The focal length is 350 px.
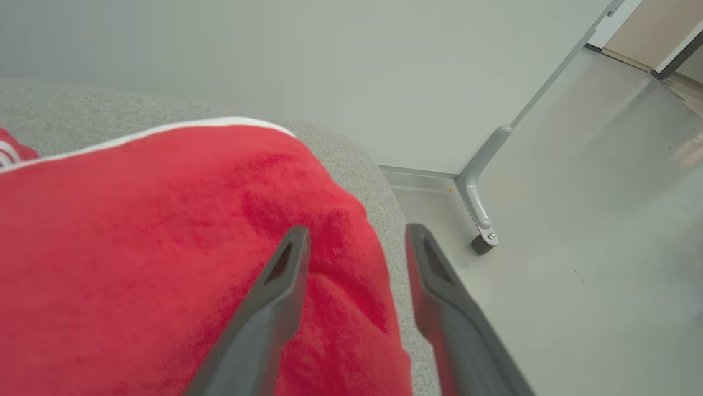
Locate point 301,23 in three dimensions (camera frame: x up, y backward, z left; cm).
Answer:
(24.4, -49.9, 6.9)

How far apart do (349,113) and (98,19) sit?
37.8 centimetres

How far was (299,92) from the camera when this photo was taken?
581 mm

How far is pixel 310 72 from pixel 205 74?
156 mm

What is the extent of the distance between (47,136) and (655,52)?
11.866ft

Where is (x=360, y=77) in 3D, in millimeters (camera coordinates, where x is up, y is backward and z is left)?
(194, -582, -15)

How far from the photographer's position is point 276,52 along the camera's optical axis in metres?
0.523

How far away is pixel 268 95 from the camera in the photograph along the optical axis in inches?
22.37

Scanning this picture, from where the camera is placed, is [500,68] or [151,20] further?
[500,68]

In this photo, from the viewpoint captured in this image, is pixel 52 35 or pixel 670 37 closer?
pixel 52 35

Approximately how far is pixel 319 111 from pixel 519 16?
1.121 ft

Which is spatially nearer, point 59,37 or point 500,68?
point 59,37

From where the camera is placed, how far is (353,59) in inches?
21.92

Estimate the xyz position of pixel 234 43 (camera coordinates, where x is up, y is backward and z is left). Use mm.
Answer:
(216, -497, 164)

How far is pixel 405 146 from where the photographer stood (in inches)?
28.20

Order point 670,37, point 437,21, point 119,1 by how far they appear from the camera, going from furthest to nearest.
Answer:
point 670,37, point 437,21, point 119,1

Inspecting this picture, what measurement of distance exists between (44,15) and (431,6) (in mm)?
497

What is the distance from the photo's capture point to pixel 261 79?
0.549 metres

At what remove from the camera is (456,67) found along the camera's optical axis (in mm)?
595

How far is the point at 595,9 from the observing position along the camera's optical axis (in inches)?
21.69

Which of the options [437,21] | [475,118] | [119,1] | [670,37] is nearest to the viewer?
[119,1]

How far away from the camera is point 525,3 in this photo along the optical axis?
529mm

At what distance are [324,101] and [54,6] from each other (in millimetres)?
372
